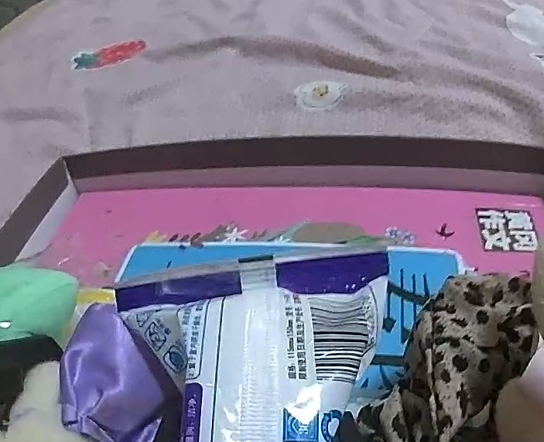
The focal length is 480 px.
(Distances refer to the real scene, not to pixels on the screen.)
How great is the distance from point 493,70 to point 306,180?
0.19m

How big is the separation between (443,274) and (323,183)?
3.42 inches

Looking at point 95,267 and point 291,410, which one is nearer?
point 291,410

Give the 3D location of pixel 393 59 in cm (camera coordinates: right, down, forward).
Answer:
(9.2, -12.5, 34.4)

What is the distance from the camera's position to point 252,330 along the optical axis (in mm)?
111

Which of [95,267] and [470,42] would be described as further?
[470,42]

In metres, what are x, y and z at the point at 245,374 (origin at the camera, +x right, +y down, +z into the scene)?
(-0.006, 0.034, 0.102)

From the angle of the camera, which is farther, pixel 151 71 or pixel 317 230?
pixel 151 71

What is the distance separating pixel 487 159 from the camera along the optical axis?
238mm

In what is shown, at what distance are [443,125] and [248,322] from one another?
0.729 feet

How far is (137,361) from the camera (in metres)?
0.11

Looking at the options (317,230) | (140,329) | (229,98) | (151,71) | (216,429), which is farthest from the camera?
(151,71)

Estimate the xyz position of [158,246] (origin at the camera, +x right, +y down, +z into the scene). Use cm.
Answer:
(-5.9, 1.3, 24.4)

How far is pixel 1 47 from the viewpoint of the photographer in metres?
0.55

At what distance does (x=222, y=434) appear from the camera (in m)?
0.09

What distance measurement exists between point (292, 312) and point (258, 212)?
0.14m

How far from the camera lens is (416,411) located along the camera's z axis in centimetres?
11.2

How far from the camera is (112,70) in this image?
0.41m

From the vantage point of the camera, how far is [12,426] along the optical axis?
4.05 inches

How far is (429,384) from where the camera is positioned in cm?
11.1

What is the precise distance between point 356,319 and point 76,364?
7.4 cm

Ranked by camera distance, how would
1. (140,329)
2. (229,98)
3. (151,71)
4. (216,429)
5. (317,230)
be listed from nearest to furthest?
1. (216,429)
2. (140,329)
3. (317,230)
4. (229,98)
5. (151,71)

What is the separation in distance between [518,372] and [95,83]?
0.40 metres
